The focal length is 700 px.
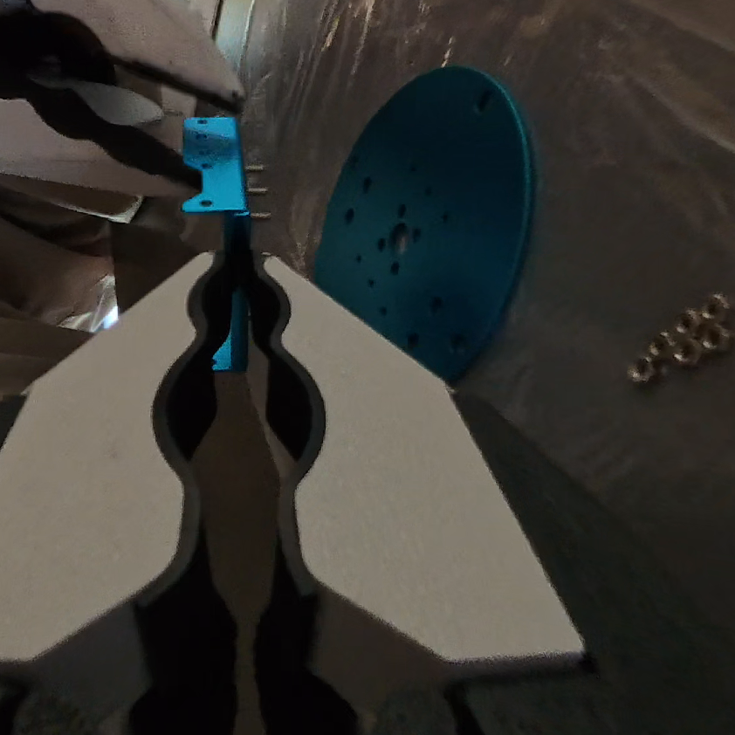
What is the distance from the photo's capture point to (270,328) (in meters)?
0.117

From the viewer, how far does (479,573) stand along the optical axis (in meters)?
0.075

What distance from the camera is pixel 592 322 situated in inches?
4.86

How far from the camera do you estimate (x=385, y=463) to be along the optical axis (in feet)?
0.285

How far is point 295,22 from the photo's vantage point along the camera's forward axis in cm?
24.1

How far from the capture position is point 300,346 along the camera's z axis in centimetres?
10.4

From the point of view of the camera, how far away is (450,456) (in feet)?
0.294

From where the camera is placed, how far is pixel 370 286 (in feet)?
0.585
